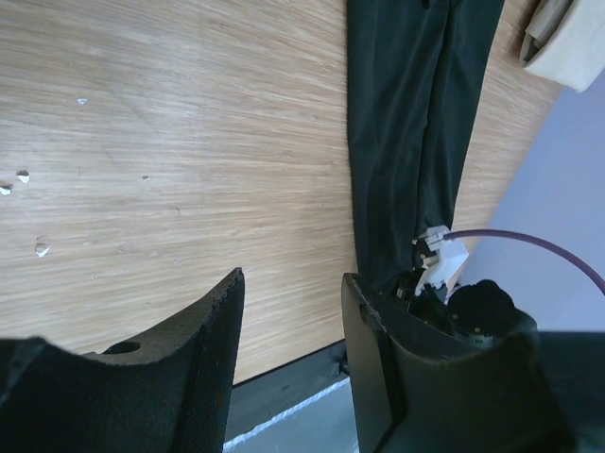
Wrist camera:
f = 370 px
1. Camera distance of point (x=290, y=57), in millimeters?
268
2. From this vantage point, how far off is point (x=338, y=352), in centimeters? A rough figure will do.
59
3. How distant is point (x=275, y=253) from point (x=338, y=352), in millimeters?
294
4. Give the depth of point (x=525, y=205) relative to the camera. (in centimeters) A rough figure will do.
74
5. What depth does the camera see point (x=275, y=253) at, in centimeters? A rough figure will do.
37
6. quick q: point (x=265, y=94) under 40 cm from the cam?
Yep.
